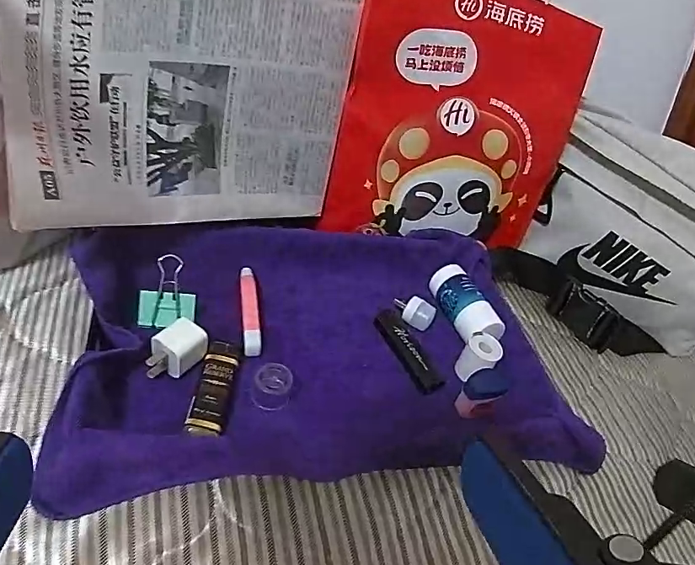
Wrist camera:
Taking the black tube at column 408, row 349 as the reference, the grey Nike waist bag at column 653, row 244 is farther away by 0.074 metres.
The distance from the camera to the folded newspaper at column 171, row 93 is 0.348 metres.
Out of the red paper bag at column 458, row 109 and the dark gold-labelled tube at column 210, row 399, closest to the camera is the dark gold-labelled tube.
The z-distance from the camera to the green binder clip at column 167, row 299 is 0.359 metres.
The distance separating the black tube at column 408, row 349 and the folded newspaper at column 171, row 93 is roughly 0.261 metres.
